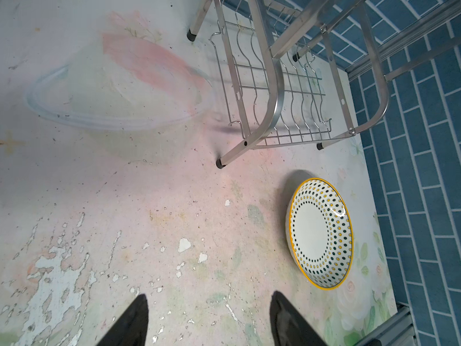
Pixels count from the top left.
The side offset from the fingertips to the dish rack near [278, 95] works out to 2.9 inches right.
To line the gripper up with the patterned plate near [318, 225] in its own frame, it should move 9.3 inches right and 6.9 inches down.
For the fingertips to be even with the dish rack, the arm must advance 6.5 inches.
